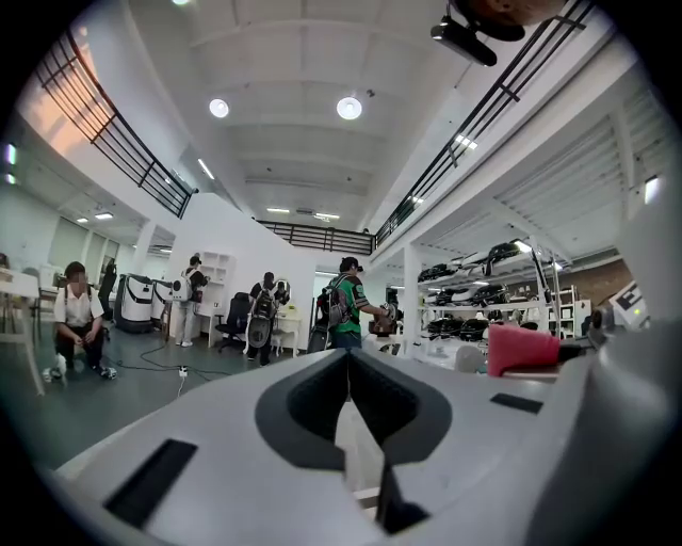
Q1. delta depth the spot at (402, 181) vs the spot at (256, 250)?
A. 14.7 feet
B. 1.4 feet
C. 3.0 feet
D. 6.7 feet
A1. C. 3.0 feet

Q2. Estimate the camera's range to the spot at (207, 303).
A. 18.3 feet
B. 36.3 feet
C. 9.2 feet
A2. C. 9.2 feet

Q3. Tell me the distance from the viewpoint to the spot at (239, 162).
A. 5.9 feet
B. 9.4 feet
C. 15.0 feet
A3. C. 15.0 feet

Q4. What's the camera depth reading for the spot at (388, 336)?
A. 16.1 feet
B. 10.4 feet
C. 4.3 feet
D. 6.7 feet
A4. D. 6.7 feet

Q5. From this vantage point, how far off is the spot at (237, 226)?
A. 18.0 feet
B. 10.6 feet
C. 6.3 feet
D. 3.7 feet
A5. B. 10.6 feet

Q6. Distance between the spot at (239, 162) and the spot at (402, 181) please
A. 18.7 feet
B. 9.4 feet
C. 36.9 feet
A6. A. 18.7 feet

Q7. how about the spot at (222, 201), is it farther than 24 feet from the camera
A. Yes
B. No
A7. B. No

